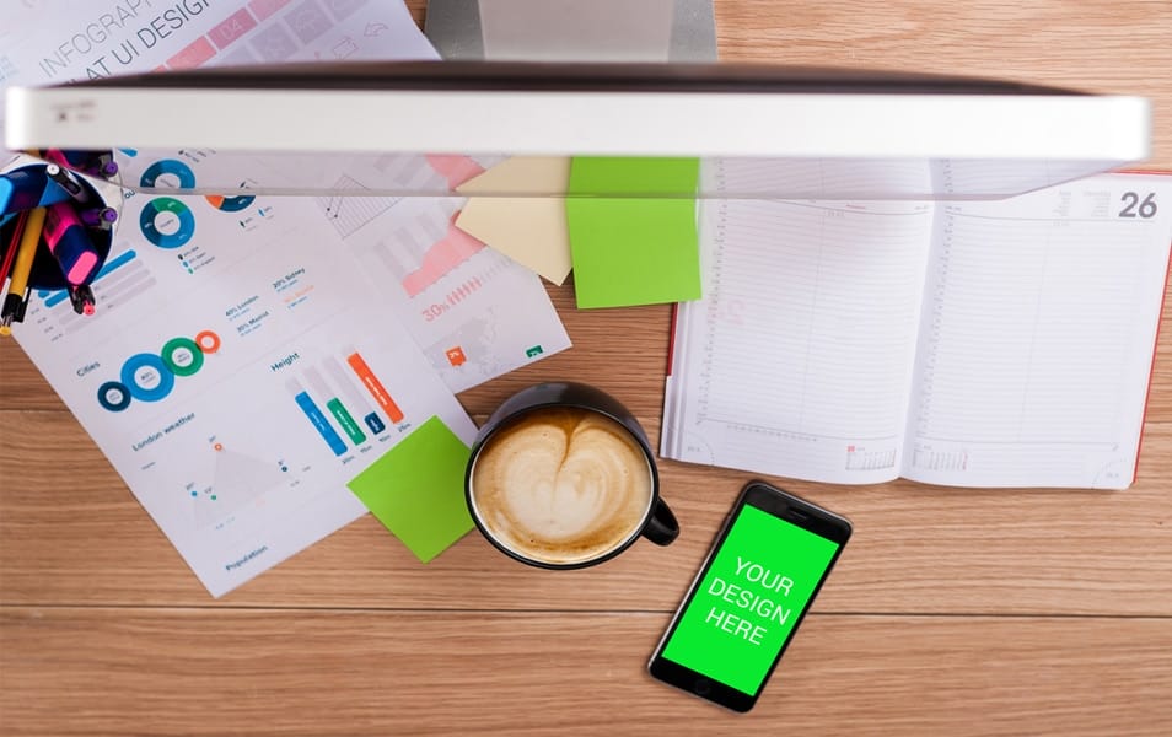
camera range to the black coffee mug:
29.1 inches
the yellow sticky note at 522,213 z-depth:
30.4 inches
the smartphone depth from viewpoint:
32.0 inches
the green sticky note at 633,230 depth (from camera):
30.5 inches
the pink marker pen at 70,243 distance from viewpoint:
28.1 inches
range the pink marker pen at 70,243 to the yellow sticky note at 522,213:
9.6 inches
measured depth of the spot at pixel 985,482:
31.6 inches
